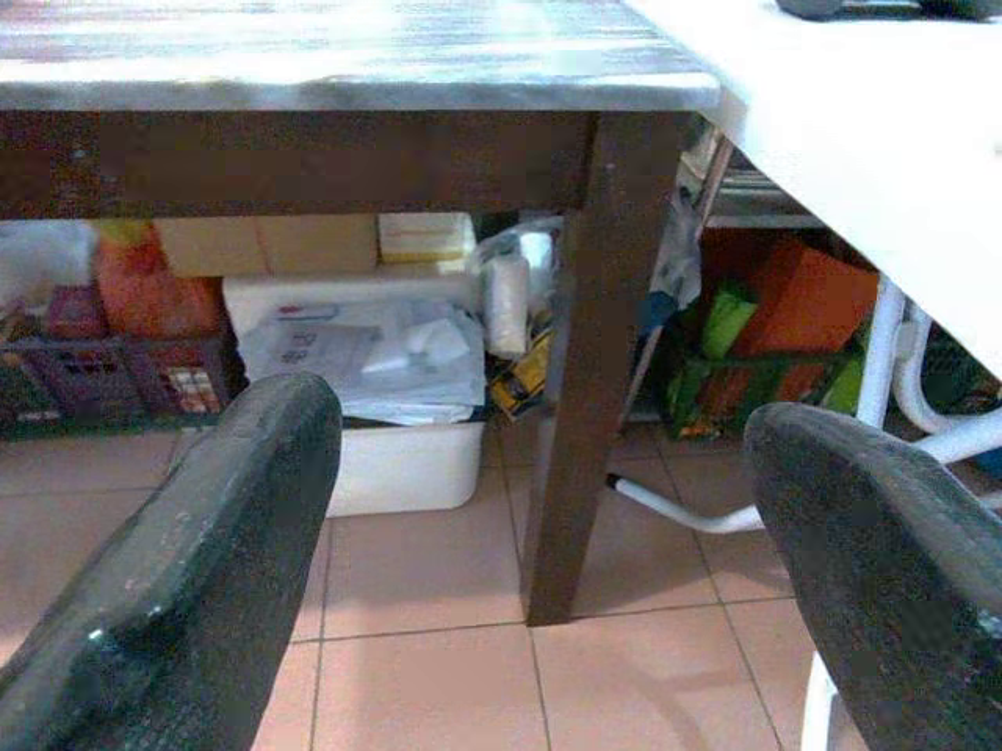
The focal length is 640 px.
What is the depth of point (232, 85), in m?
0.33
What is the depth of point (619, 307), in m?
0.49
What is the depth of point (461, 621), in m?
0.84
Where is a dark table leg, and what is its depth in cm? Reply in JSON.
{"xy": [614, 235], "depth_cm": 44.6}
